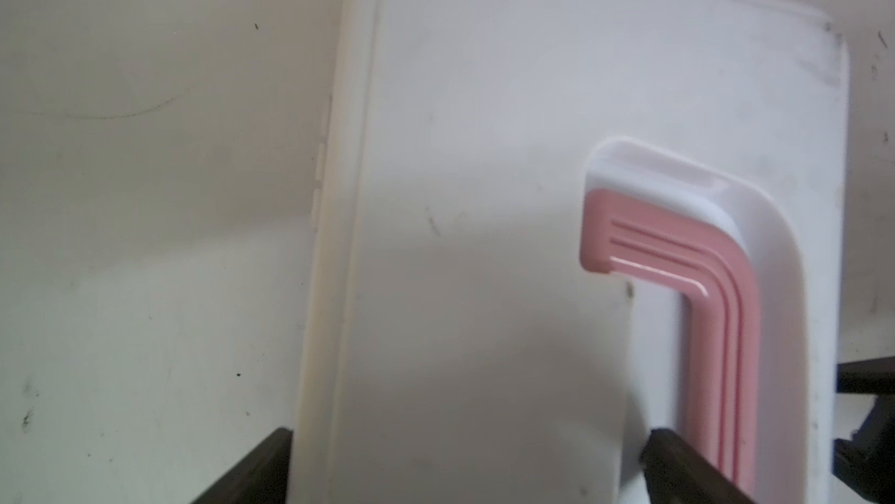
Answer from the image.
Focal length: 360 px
(1) Describe the move, relative to the hand, that would put the fingertips at the recessed pinkish-red handle. A rough figure will do.
Solution: 4 cm to the right; 5 cm up; 2 cm forward.
